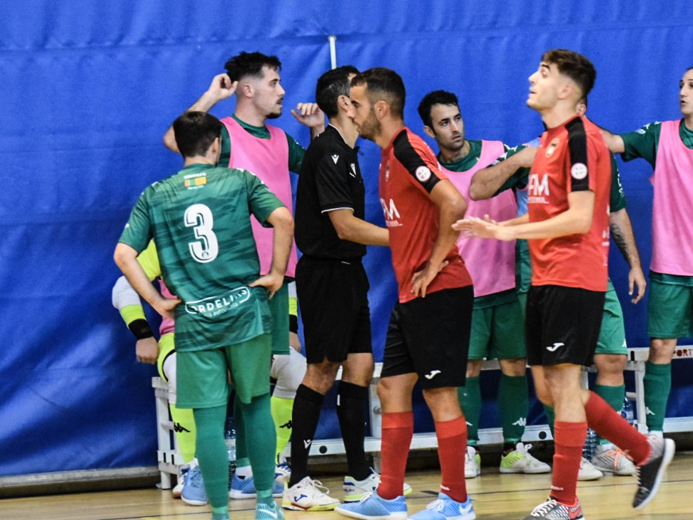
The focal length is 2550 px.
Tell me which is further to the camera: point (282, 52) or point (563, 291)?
point (282, 52)

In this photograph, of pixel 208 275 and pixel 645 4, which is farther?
pixel 645 4

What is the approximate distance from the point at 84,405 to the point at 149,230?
155 inches

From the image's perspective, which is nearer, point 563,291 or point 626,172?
point 563,291

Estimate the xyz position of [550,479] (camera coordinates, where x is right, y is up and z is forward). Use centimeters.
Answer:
(106, -114, 1325)

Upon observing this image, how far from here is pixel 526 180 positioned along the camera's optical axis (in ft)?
44.6

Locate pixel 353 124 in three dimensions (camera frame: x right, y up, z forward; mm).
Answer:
(35, 633, 11889)

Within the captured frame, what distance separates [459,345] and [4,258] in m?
4.24

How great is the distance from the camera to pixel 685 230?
14.1 metres

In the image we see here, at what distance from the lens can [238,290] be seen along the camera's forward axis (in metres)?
10.2

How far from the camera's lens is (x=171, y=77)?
14.2 meters

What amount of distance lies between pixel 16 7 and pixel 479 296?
9.83ft

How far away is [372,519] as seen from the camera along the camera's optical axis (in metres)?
10.8

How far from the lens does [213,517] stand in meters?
10.1

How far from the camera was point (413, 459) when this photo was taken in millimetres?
14626

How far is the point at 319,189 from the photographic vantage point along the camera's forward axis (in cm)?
1148

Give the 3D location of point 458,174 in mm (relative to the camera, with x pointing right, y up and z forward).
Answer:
(614, 471, 13969)

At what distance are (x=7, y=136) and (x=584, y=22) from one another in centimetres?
342

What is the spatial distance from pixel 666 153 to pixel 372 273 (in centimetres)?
179

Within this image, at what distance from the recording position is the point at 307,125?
1384cm

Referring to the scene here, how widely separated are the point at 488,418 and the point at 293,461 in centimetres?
319
